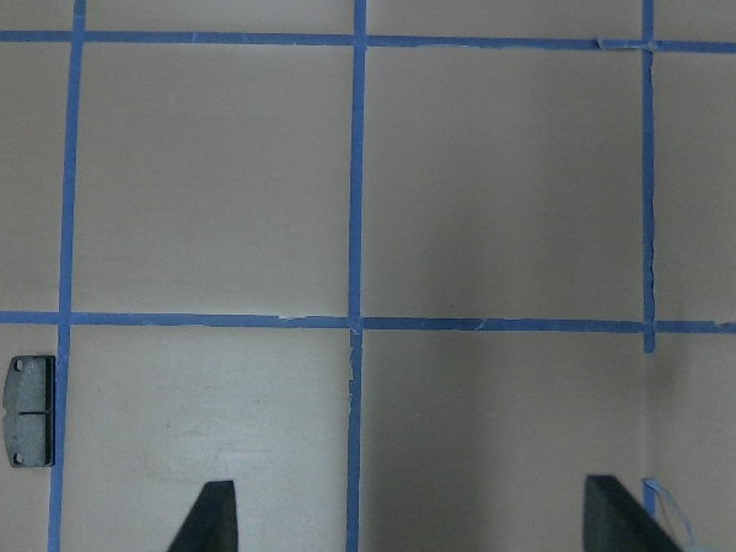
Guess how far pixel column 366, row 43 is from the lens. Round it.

49 centimeters

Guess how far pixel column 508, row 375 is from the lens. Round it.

47 centimeters

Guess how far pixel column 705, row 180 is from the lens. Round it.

48 centimeters

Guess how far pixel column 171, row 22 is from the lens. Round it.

49 centimeters

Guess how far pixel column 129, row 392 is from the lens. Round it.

46 centimeters

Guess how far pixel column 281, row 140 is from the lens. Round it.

48 centimeters

